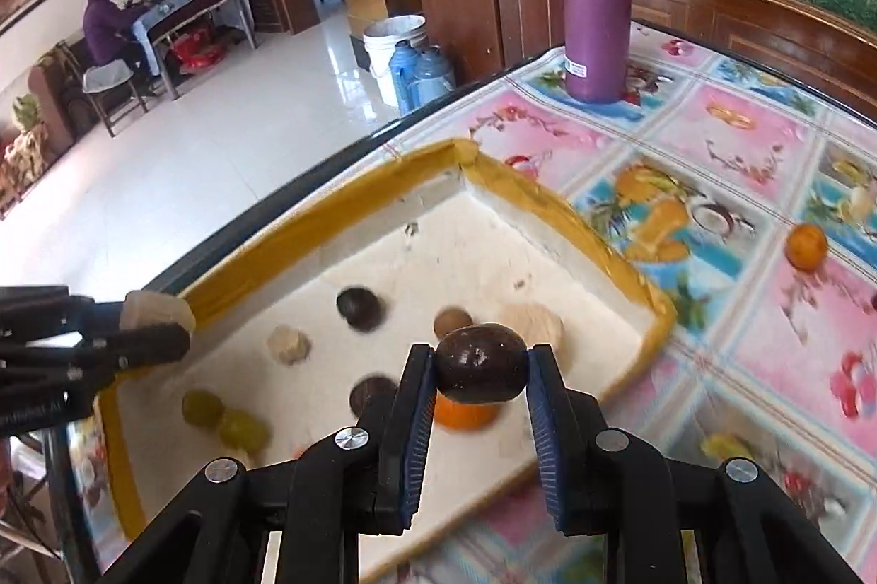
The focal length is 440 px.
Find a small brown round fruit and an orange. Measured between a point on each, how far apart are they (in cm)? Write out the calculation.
Small brown round fruit: pixel (480, 364), depth ≈ 11.2 cm
Orange: pixel (806, 246), depth ≈ 22.3 cm
Offset across the image ≈ 21.6 cm
Depth offset = 22.3 - 11.2 = 11.1 cm
Distance = sqrt(offset across the image^2 + depth offset^2) = sqrt(21.6^2 + 11.1^2) = 24.3 cm
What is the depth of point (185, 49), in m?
2.91
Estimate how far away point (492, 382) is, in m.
0.11
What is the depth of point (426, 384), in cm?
10.0
